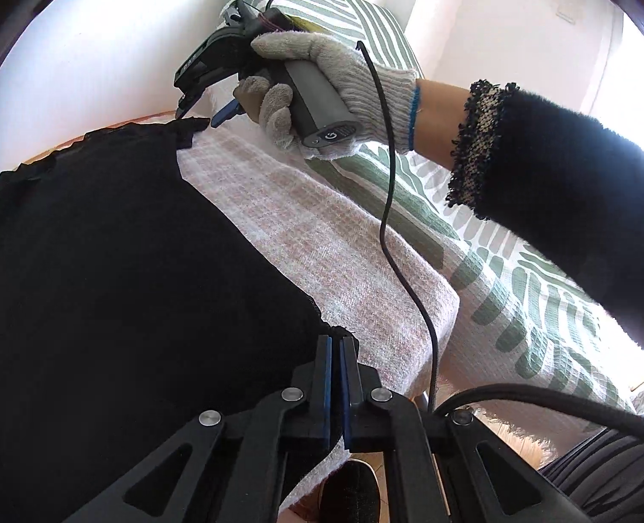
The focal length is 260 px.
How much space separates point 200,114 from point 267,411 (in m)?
0.51

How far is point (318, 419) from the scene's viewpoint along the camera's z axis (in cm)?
6.9

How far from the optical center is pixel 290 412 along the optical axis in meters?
0.07

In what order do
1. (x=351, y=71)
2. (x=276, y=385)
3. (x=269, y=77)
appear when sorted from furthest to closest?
(x=269, y=77)
(x=351, y=71)
(x=276, y=385)

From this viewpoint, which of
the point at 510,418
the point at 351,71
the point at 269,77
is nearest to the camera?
the point at 351,71

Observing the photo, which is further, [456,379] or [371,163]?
[371,163]

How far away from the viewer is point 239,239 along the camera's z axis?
171 mm

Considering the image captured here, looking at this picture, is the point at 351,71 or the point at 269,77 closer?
the point at 351,71

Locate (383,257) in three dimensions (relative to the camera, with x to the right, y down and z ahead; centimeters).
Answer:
(4.7, -0.3, 19.9)

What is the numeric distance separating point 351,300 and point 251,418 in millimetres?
110

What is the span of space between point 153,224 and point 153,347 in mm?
94

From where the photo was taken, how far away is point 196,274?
0.15 m

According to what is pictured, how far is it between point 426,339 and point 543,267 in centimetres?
53.0

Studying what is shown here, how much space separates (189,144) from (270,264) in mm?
244

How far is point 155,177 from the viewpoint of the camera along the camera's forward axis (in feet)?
0.67

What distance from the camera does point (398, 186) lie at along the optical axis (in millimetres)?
280

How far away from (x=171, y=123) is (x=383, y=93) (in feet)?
1.07

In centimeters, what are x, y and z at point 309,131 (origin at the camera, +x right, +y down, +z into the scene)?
(-0.9, -8.5, 15.6)

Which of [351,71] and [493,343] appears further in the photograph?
[493,343]

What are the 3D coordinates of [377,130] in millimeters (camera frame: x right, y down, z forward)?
(38, -91, 162)

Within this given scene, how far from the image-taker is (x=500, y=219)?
144mm

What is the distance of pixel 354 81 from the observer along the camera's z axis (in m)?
0.15

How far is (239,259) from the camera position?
160 mm
